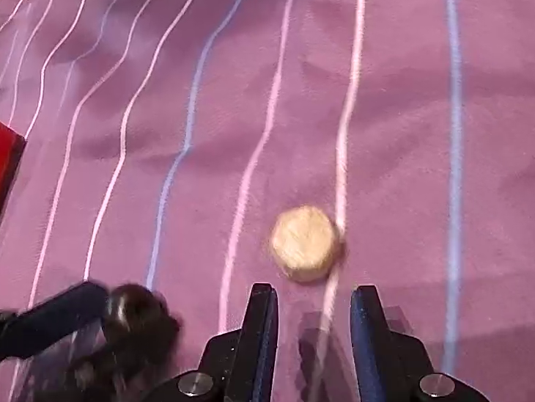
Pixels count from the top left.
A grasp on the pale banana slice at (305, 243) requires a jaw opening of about 2.8 cm.
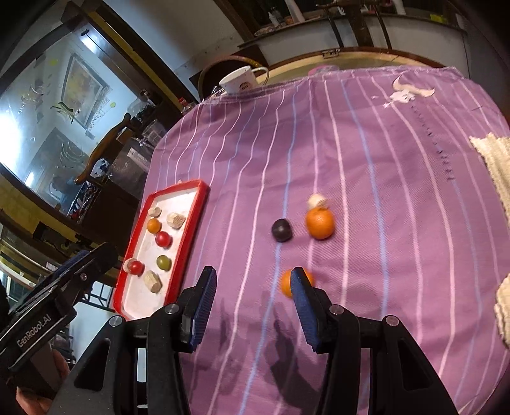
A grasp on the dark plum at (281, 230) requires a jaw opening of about 2.5 cm.
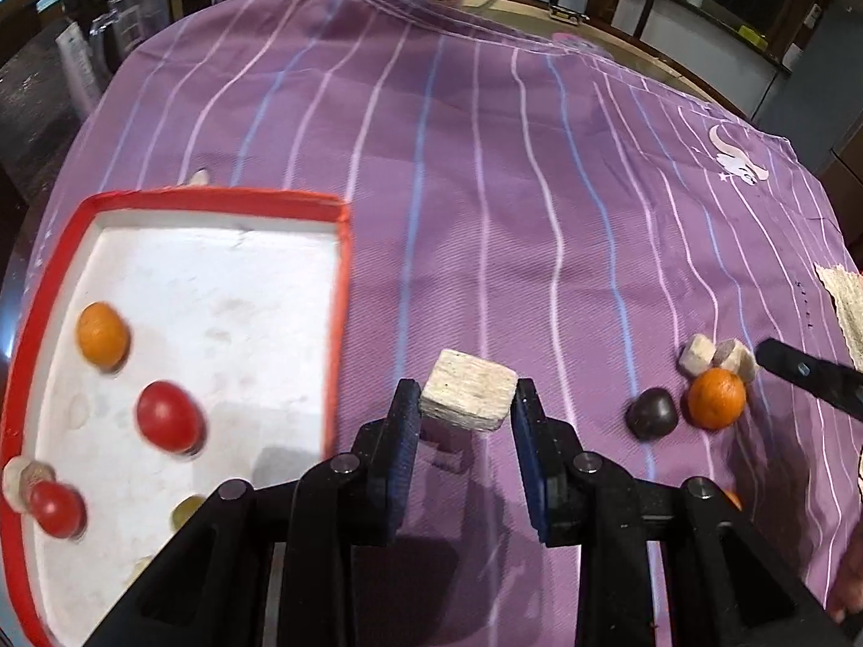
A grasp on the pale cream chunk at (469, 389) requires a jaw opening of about 2.6 cm.
